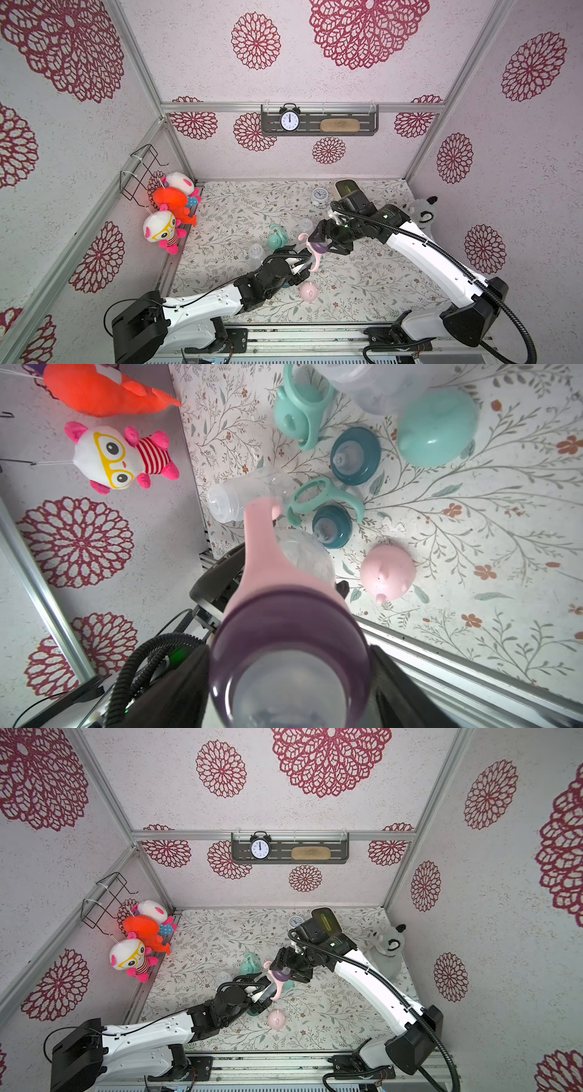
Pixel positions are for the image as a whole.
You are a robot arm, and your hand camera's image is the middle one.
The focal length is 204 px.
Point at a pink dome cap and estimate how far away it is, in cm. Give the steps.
Pixel: (387, 572)
Edge pixels: (365, 590), (408, 554)
Size in the image = sqrt((408 - 365)^2 + (590 - 554)^2) = 56 px
Real size: about 7.1 cm
Depth = focal length * real size / size in the image = 204 * 7.1 / 56 = 25.9 cm
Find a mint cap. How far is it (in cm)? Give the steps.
Pixel: (437, 423)
Edge pixels: (418, 398), (457, 457)
Size in the image = sqrt((457 - 418)^2 + (457 - 398)^2) = 71 px
Real size: about 6.4 cm
Depth = focal length * real size / size in the image = 204 * 6.4 / 71 = 18.4 cm
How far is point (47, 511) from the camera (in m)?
0.45
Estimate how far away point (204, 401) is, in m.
0.46
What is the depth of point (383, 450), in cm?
25.8
